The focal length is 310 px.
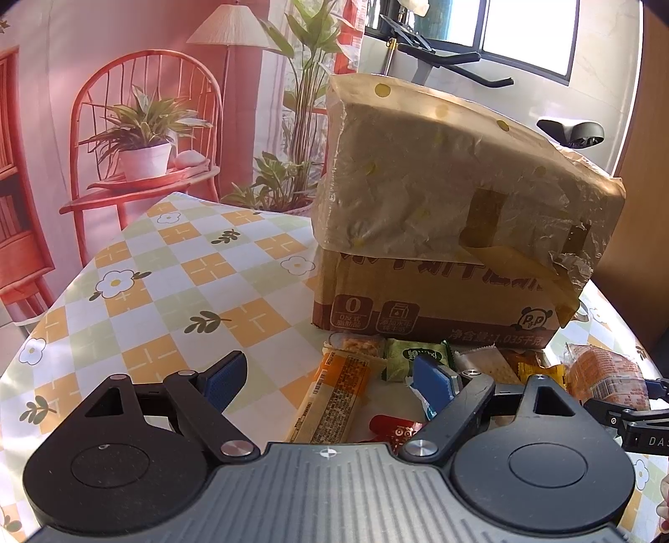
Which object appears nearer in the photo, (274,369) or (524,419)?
(524,419)

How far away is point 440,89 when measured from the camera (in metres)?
1.191

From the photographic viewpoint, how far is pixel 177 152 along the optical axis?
68.2cm

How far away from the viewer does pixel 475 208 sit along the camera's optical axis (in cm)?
21.6

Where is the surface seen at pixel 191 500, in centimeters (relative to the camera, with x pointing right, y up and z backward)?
(-2.5, -3.9, -4.2)

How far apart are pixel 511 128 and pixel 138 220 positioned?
1.726 feet

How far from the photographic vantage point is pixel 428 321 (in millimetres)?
291

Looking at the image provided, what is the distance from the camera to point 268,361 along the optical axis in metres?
0.272

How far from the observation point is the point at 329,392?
0.222 meters

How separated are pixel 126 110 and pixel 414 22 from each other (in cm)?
156.7

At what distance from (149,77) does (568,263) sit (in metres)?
0.841

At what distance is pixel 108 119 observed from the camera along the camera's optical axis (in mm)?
510

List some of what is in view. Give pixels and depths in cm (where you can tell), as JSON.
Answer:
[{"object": "checkered floral cloth", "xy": [175, 267], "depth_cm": 36.0}, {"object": "taped cardboard box", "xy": [452, 234], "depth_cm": 23.0}, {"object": "long orange bar", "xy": [335, 397], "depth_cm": 21.8}, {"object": "green pack", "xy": [412, 357]}, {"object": "red chair", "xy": [152, 183], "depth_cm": 68.1}]

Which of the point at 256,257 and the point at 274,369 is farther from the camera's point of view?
the point at 256,257

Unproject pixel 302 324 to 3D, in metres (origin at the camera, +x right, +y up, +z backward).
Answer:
(-0.027, -0.042, -0.315)

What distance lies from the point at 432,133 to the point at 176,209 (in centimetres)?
45.4

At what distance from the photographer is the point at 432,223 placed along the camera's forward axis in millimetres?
227

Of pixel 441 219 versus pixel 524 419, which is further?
pixel 441 219
